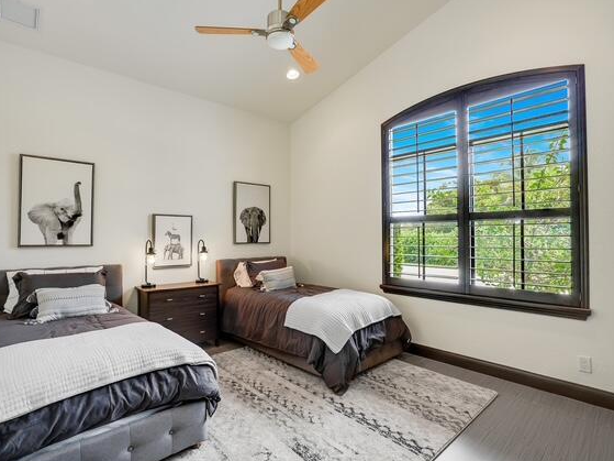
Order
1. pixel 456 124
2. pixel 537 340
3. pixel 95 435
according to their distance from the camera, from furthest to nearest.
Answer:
pixel 456 124 → pixel 537 340 → pixel 95 435

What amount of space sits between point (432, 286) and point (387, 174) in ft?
4.60

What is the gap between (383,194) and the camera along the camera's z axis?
4.04 m

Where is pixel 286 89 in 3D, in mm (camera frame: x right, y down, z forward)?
(-284, -1904, 4520)

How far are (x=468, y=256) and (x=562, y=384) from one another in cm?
125

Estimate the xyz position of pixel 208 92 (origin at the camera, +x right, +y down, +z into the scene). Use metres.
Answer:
(-1.28, -1.78, 4.32)

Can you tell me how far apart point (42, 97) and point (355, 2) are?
3.21 metres

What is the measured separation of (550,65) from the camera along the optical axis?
9.25 ft

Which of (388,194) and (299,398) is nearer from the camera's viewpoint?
(299,398)

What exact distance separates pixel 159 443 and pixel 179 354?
1.55ft

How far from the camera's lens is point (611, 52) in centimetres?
255

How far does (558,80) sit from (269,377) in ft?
11.8

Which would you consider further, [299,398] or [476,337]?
[476,337]

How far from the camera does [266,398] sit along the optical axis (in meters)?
2.69

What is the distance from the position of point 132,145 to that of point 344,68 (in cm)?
275

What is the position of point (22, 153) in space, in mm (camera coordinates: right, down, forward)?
(-2709, -732, 3156)

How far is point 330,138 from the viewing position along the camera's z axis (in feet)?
15.7

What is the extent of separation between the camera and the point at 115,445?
5.59 feet

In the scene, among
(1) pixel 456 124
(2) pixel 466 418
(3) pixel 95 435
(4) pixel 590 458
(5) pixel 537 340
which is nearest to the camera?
(3) pixel 95 435

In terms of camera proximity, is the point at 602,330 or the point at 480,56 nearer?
the point at 602,330

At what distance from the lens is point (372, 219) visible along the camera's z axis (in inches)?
164

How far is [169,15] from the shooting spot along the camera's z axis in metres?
3.06

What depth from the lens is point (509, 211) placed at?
10.1 feet
